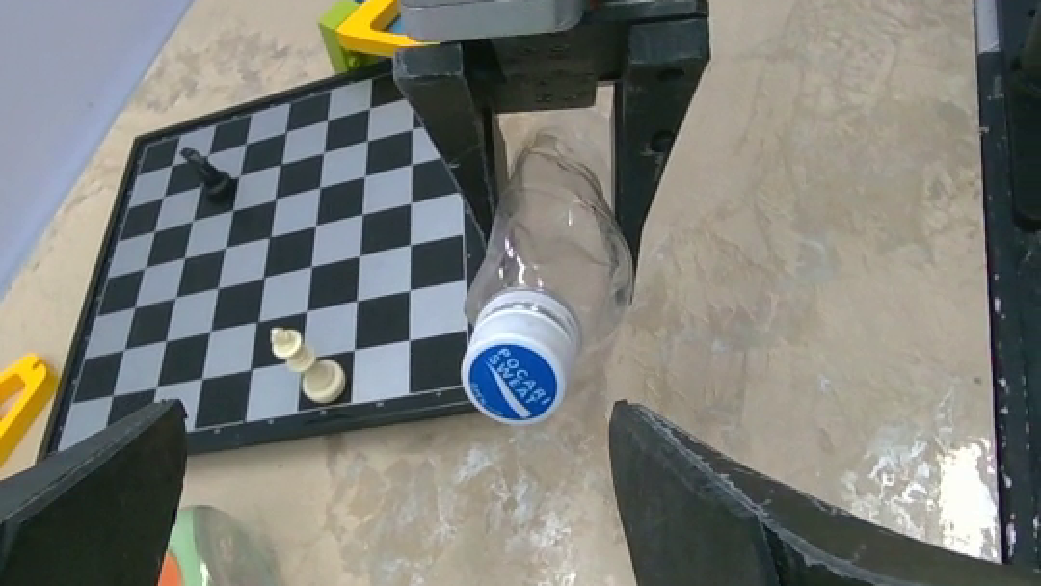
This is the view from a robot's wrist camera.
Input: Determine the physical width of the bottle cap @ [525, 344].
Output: about 1.1 in
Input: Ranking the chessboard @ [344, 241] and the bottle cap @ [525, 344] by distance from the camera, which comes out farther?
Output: the chessboard
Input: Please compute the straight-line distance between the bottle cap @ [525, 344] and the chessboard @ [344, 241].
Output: about 12.7 in
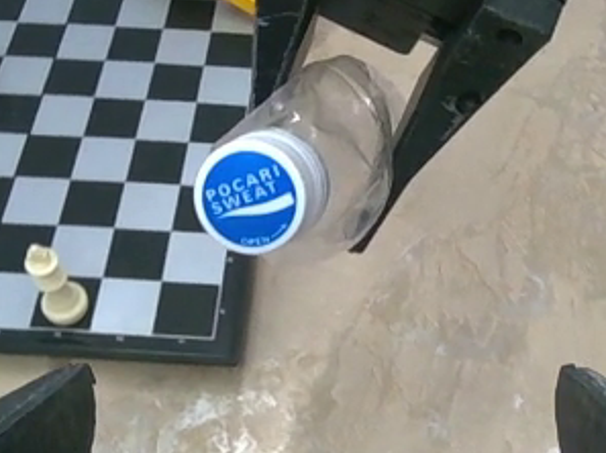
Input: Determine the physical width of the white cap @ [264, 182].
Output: about 1.4 in
